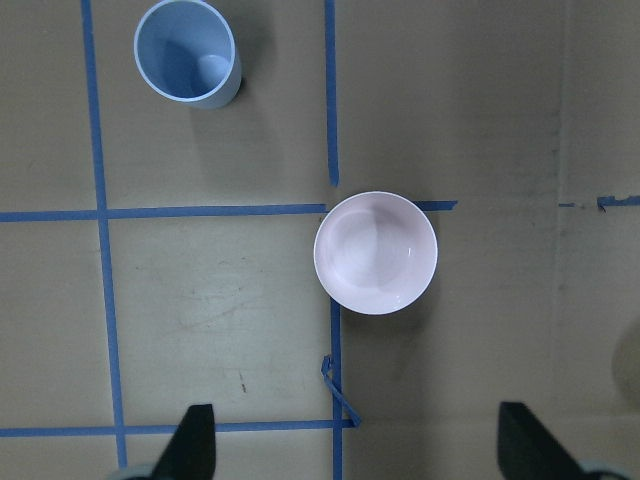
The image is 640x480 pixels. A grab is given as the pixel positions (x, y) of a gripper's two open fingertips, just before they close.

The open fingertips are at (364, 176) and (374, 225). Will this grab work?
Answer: Yes

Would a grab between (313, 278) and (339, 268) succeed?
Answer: Yes

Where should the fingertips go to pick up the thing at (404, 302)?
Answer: [[387, 236], [426, 205]]

